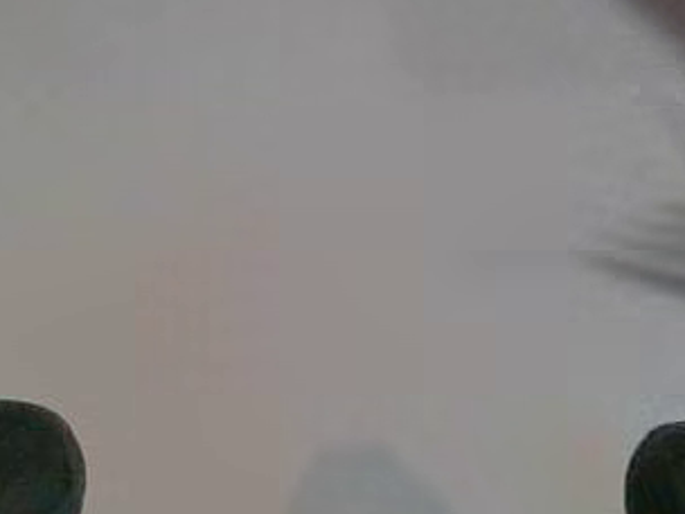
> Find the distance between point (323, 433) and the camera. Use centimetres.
Maybe 15.6 cm.
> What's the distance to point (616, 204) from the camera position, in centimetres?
Its depth is about 17.8 cm.
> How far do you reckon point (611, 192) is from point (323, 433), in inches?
About 2.9 in, straight-line.
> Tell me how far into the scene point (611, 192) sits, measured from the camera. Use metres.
0.181 m or so.
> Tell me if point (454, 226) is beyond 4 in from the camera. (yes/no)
Yes
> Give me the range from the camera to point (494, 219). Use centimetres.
The depth is 18.5 cm.
